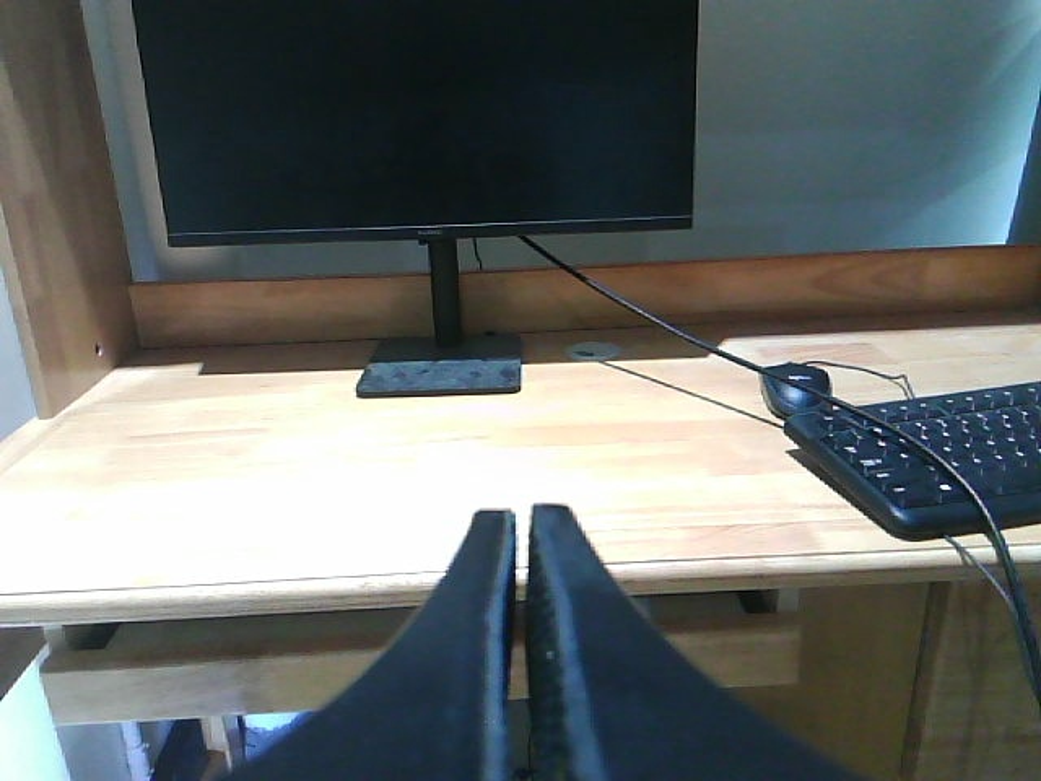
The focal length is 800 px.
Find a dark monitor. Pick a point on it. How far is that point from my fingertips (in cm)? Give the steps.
Where the fingertips would meet: at (525, 564), depth ≈ 12.0 cm
Dark monitor: at (413, 116), depth ≈ 79.0 cm
Ahead = object depth - fingertip depth = 79.0 - 12.0 = 67.0 cm
Right of the fingertips ≈ -10.9 cm
Down from the fingertips ≈ -27.3 cm
Total distance = sqrt(ahead^2 + right^2 + down^2) = sqrt(67.0^2 + (-10.9)^2 + (-27.3)^2) = 73.2 cm
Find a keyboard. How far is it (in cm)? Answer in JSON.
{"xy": [993, 436], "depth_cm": 63.4}
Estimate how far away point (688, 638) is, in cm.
56.3
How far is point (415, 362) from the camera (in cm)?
89.9
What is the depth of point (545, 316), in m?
1.008
